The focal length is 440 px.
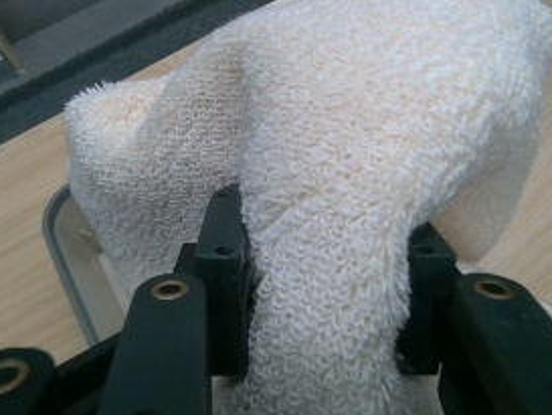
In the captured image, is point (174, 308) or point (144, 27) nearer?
point (174, 308)

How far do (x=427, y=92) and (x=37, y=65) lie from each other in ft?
5.325

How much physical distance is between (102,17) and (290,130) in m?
1.673

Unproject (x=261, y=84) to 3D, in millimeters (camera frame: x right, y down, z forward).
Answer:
(-3, -28, 99)

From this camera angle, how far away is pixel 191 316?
6.6cm

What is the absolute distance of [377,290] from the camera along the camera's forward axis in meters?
0.077

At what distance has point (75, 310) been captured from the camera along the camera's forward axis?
1.004 ft

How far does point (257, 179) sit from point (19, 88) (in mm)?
1579

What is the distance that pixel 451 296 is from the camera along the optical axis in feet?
0.250

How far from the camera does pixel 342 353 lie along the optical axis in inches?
2.96

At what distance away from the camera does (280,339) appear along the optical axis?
7.8cm

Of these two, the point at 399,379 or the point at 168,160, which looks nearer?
the point at 399,379

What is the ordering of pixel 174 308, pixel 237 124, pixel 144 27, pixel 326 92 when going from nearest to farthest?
1. pixel 174 308
2. pixel 326 92
3. pixel 237 124
4. pixel 144 27

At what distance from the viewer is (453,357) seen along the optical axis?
7.5 cm

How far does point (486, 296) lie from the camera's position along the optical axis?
72 mm

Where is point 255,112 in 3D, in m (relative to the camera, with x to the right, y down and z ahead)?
(-0.005, -0.021, 0.098)

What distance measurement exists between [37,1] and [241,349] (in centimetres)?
190.7

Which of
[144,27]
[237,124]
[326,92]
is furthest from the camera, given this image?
[144,27]

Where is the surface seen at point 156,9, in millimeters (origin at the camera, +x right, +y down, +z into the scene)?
(-420, -695, 1500)

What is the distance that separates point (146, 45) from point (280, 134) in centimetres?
151.9

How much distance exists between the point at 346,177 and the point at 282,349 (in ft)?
0.110

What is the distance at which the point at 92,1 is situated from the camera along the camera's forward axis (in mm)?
1547
